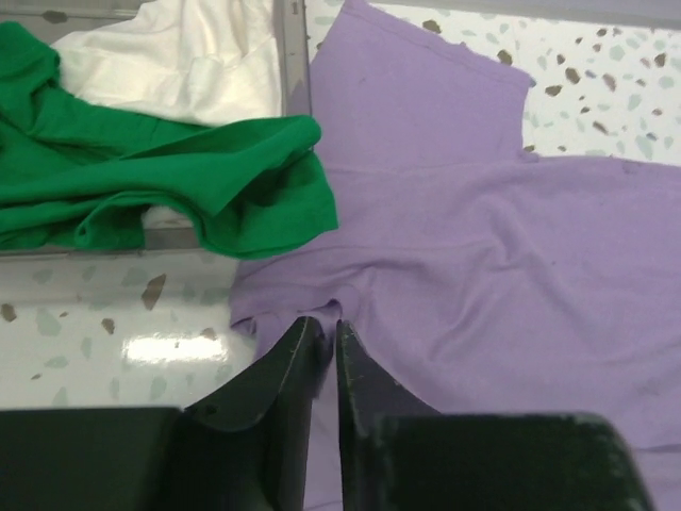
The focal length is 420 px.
> Give the depth of point (x=225, y=437) relative to the camera. [meters] Just the number.
0.042
> Give the depth of point (x=248, y=478) relative to the camera. [meters] Just the number.
0.053
> Give the depth of point (x=543, y=270) relative to the camera. [meters] Just the number.
0.339
> Give the depth of point (x=498, y=183) relative to the camera. [meters] Just the number.
0.357
